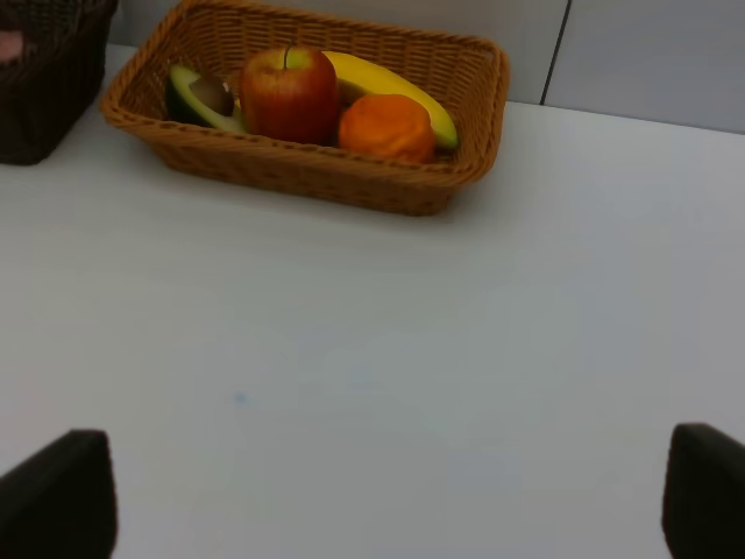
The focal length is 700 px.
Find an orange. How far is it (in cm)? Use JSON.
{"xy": [384, 125], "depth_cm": 52.6}
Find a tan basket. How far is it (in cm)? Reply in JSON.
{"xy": [207, 35], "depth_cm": 62.9}
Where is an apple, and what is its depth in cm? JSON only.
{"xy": [291, 101], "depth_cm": 52.7}
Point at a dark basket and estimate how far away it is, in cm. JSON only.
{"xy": [48, 87], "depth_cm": 53.5}
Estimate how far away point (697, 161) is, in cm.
63.2
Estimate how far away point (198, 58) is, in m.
0.628
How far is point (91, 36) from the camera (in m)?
0.570
